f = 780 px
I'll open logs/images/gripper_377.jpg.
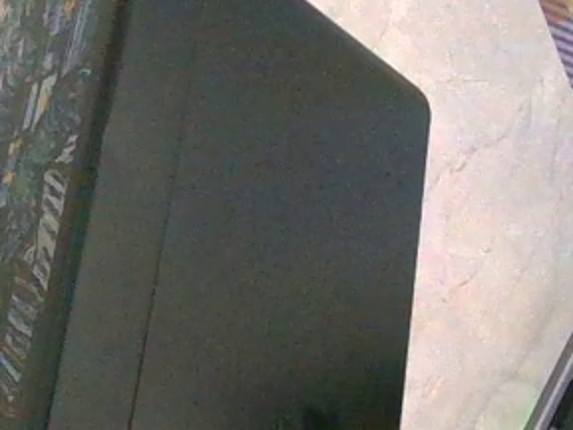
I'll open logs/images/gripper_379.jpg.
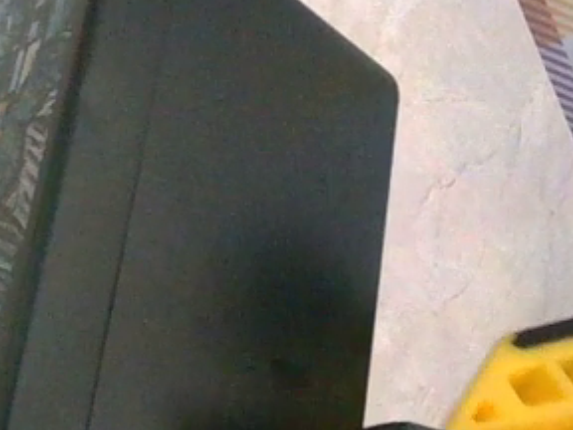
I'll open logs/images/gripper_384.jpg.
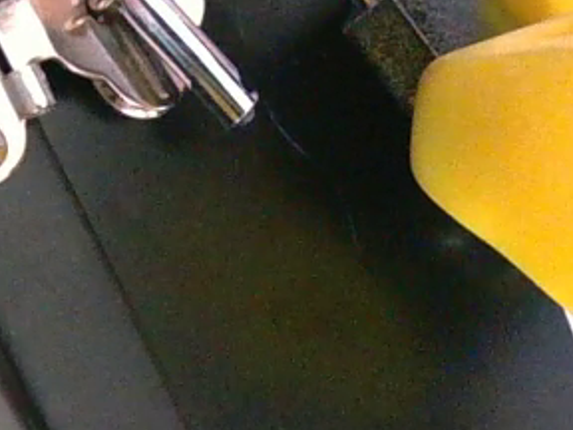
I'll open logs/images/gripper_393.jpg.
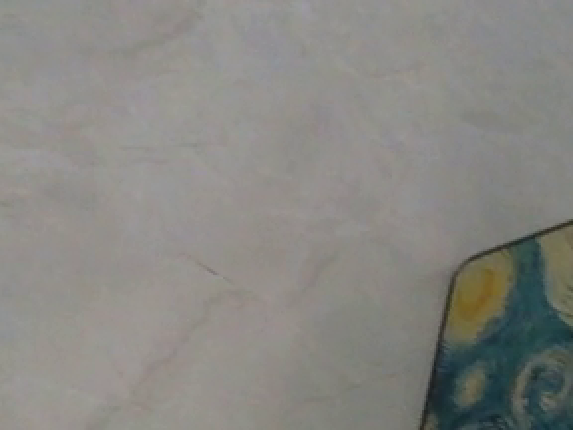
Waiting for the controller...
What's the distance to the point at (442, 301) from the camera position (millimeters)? 401
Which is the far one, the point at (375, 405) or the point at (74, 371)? point at (375, 405)
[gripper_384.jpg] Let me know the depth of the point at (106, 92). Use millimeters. 91
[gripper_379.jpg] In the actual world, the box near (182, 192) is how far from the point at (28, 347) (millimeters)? 42
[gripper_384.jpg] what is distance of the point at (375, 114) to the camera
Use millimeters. 111
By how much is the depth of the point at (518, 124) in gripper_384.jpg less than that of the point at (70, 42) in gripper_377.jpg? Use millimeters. 43
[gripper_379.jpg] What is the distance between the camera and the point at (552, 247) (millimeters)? 620
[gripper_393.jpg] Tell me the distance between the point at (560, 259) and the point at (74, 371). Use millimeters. 209
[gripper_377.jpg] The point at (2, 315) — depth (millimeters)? 113
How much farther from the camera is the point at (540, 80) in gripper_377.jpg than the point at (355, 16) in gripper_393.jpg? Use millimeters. 186
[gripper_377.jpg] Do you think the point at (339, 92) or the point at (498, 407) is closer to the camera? point at (339, 92)
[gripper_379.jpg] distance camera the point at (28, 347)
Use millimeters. 110
